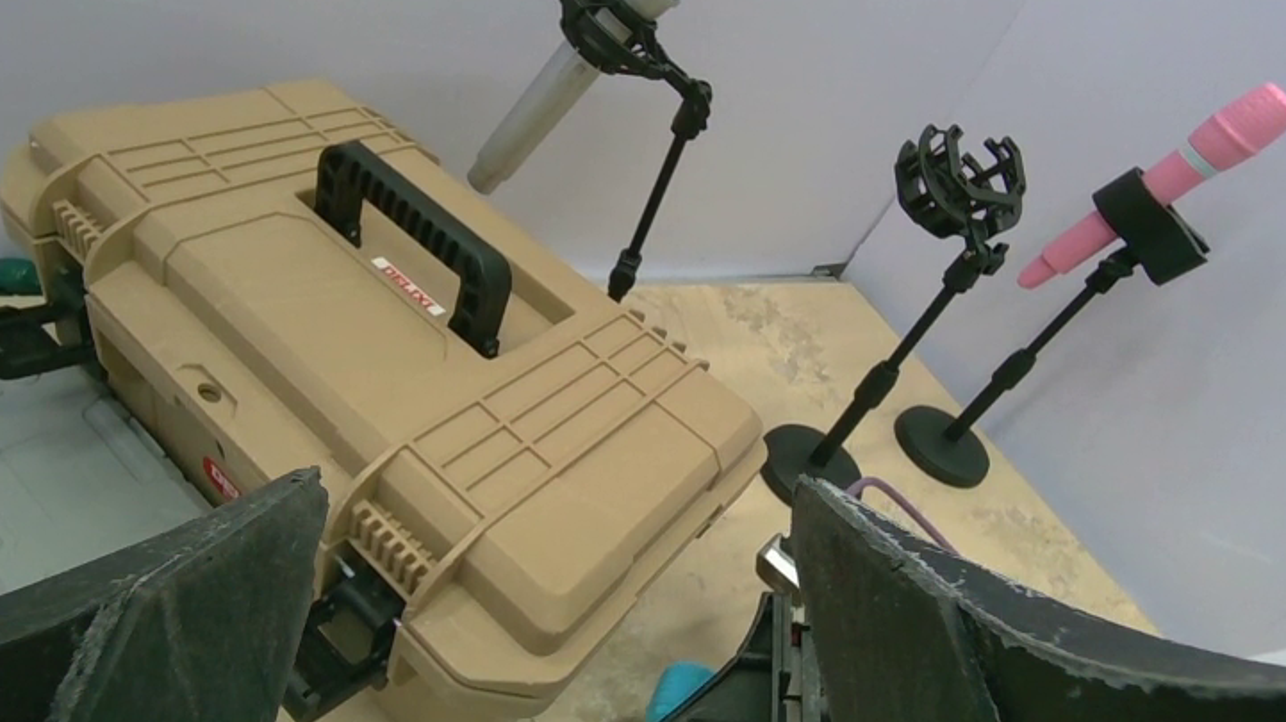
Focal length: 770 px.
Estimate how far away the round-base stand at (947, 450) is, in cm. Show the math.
True size ≈ 10.7 cm
Edges: (903, 414), (982, 480)
Size in the image = √((982 - 903)² + (480 - 414)²) = 103 px
Depth = focal length · true size / size in the image = 770 · 10.7 / 103 = 80.0 cm
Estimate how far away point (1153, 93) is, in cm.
76.2
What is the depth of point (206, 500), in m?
0.494
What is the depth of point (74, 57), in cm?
52.8
